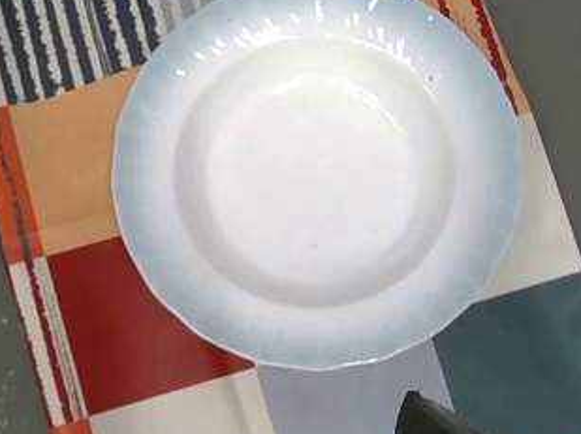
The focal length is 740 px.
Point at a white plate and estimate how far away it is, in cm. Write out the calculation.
Location: (320, 158)
Opposite edges: (113, 172), (521, 172)
Size in pixels = 521 - 113 = 408 px
Physical size ≈ 20.8 cm
Distance = focal length × physical size / size in pixels = 740 × 20.8 / 408 = 37.7 cm
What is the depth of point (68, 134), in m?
0.422
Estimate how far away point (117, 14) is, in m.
0.430
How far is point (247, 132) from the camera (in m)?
0.402
